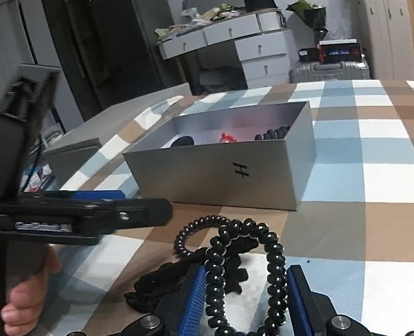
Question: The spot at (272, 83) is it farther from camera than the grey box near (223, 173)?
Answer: yep

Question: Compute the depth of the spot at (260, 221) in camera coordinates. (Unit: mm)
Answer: approximately 209 mm

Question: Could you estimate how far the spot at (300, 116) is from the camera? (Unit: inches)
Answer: approximately 8.5 in

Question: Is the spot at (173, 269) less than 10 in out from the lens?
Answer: yep

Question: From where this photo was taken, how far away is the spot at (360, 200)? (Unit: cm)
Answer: approximately 18.8 cm

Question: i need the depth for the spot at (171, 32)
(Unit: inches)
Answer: approximately 75.9 in

